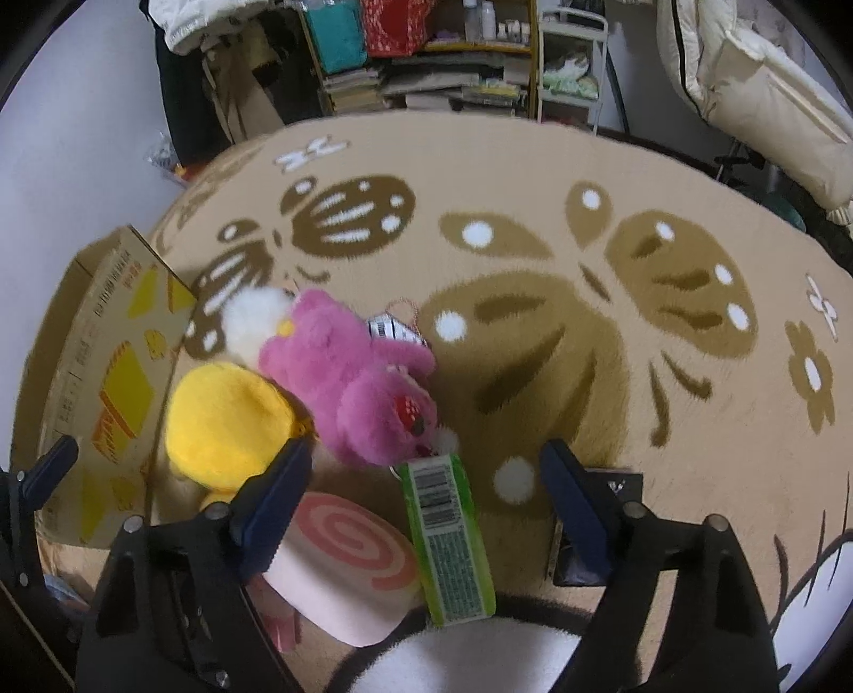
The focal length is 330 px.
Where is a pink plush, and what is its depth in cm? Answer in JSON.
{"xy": [362, 395], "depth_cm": 15.3}
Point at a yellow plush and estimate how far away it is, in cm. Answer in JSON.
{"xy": [229, 422], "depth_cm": 14.4}
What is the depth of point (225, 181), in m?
0.374
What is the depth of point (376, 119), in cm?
38.3
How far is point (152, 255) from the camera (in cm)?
19.3
